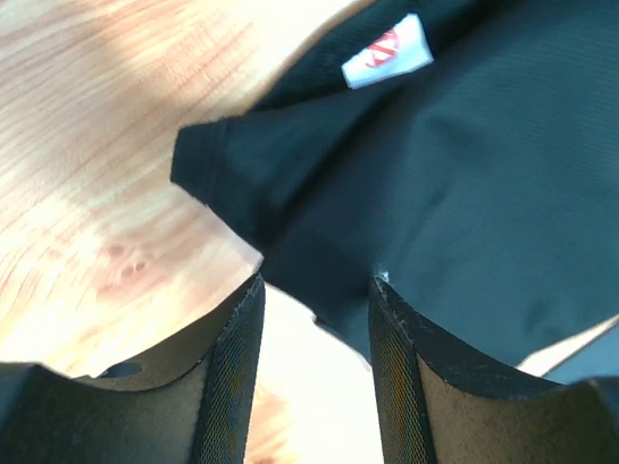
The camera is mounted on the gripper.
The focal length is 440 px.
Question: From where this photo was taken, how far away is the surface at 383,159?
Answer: 14.6 cm.

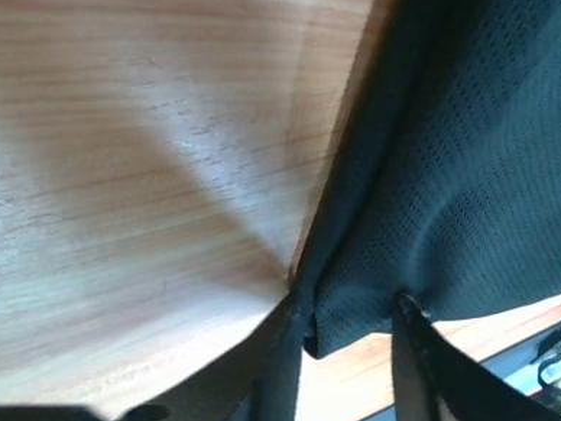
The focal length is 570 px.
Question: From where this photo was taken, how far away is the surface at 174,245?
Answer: 10.5 cm.

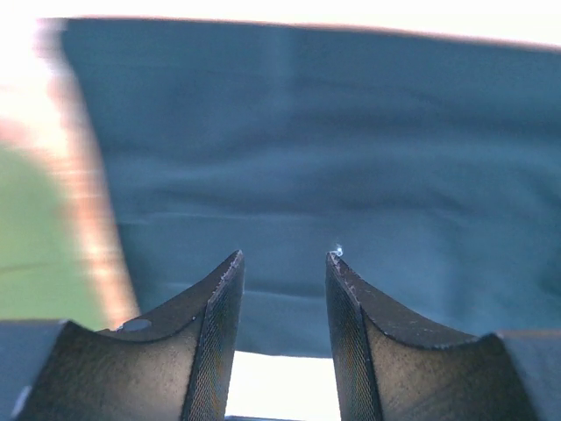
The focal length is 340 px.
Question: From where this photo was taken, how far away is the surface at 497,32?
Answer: 19.5 cm.

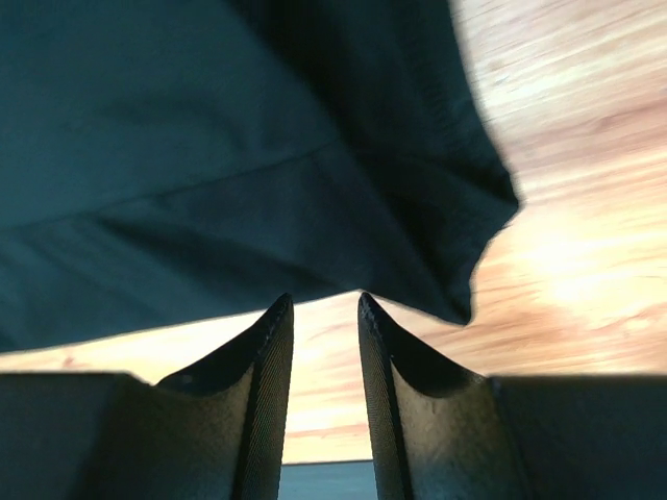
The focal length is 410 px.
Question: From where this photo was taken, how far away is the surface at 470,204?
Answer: 13.1 cm.

